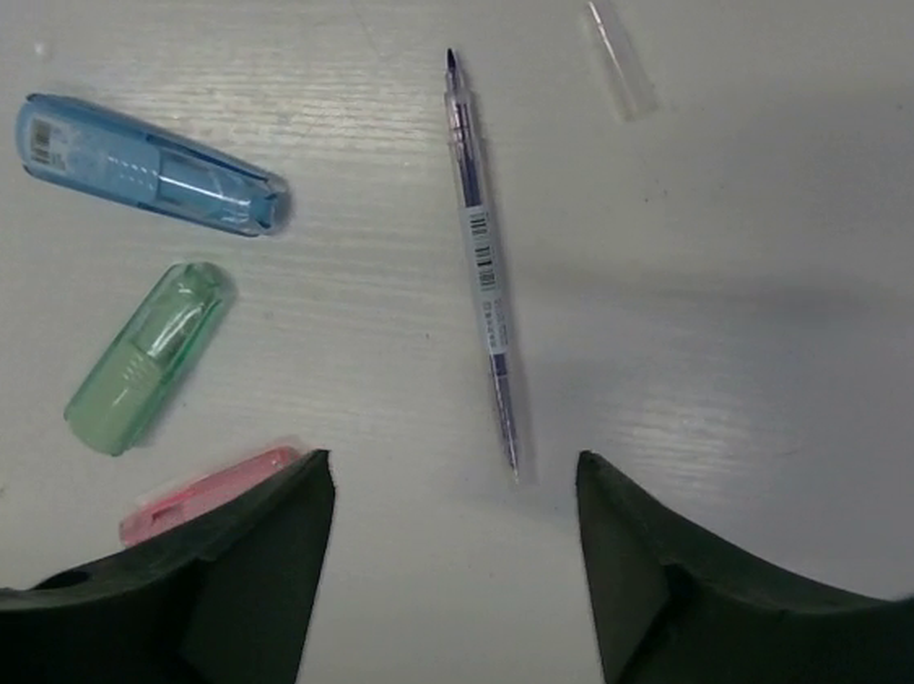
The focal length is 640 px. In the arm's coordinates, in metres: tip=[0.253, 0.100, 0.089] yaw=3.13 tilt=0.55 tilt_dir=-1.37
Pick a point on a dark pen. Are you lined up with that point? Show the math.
Dark pen: pixel (483, 262)
Going straight down, the gripper lands at: (490, 369)
Offset right in the picture ~ -0.002 m
Offset up in the picture ~ 0.037 m
Picture right, in the arm's axes = (cos(yaw), sin(yaw)) = (cos(3.13), sin(3.13)) = (-1.000, 0.012)
Picture up, in the arm's axes = (-sin(yaw), cos(yaw)) = (-0.012, -1.000)
Move = offset right * picture right + offset up * picture up = -0.002 * (-1.000, 0.012) + 0.037 * (-0.012, -1.000) = (0.002, -0.037) m
Goal = tip + move = (0.253, 0.100) + (0.002, -0.037) = (0.255, 0.063) m
Distance to move = sqrt(0.002**2 + (-0.037)**2) = 0.037 m
Lined up (within 0.02 m)? 0.037 >= 0.02, so no
